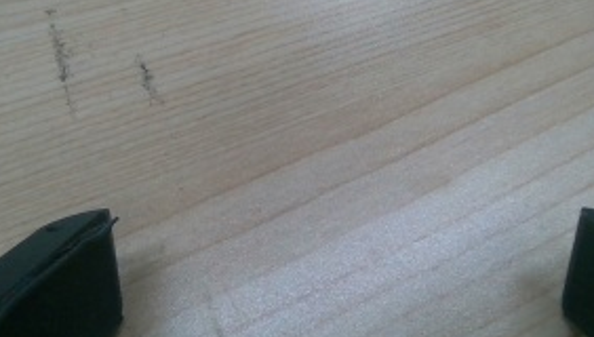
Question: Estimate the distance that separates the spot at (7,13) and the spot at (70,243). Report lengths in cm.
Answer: ~10.1 centimetres.

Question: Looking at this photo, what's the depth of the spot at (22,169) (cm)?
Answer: ~11.1 centimetres.

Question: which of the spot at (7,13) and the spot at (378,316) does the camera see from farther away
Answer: The spot at (7,13).

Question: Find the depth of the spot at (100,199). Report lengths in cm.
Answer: ~10.7 centimetres.

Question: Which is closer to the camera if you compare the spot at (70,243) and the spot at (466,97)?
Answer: The spot at (70,243).

